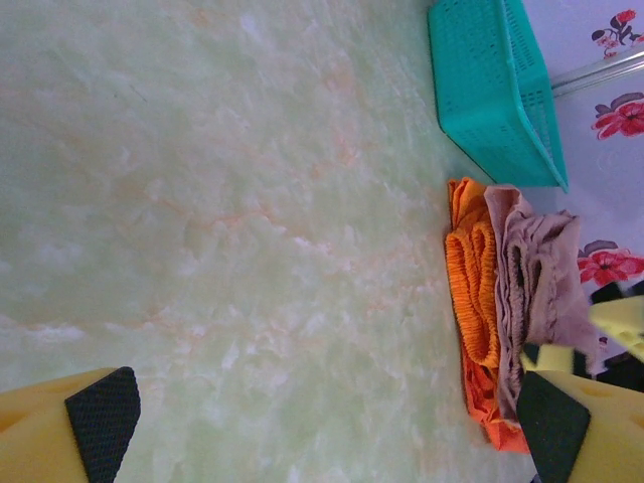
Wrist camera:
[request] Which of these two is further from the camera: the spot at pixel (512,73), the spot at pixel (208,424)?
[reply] The spot at pixel (512,73) sits farther back.
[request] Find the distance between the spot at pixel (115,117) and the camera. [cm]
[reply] 18.1cm, roughly.
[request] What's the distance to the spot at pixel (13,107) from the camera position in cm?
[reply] It's roughly 15.0cm from the lens.
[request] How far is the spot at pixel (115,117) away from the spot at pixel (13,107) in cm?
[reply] Estimated: 3.9cm.
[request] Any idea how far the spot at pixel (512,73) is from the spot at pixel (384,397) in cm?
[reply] Looks like 37.3cm.
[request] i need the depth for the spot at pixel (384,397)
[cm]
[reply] Somewhere near 31.6cm.
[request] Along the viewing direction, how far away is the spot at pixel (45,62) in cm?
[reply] Its depth is about 16.2cm.
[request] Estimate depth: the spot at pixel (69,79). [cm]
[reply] Roughly 16.8cm from the viewpoint.
